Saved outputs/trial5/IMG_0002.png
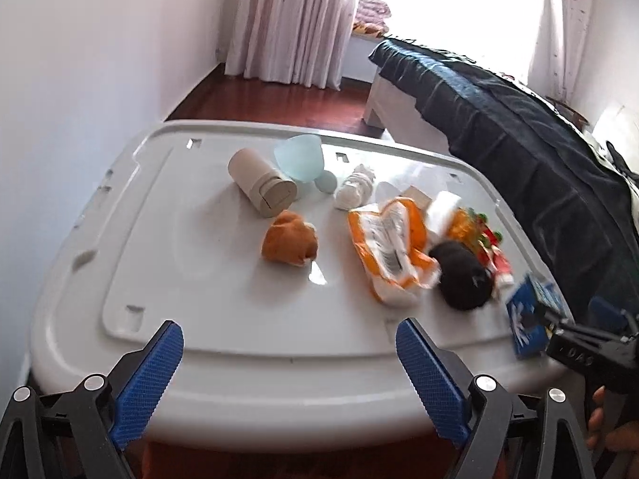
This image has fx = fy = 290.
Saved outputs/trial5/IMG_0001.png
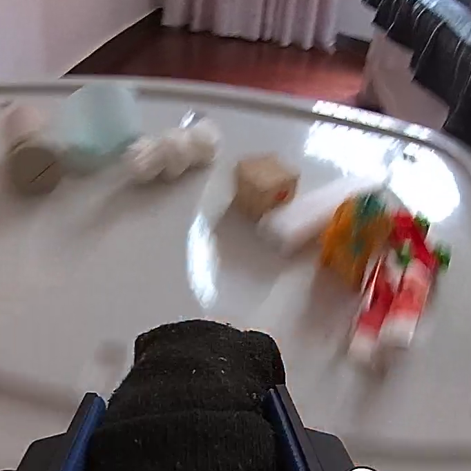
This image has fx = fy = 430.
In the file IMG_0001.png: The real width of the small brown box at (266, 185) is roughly 51 mm.
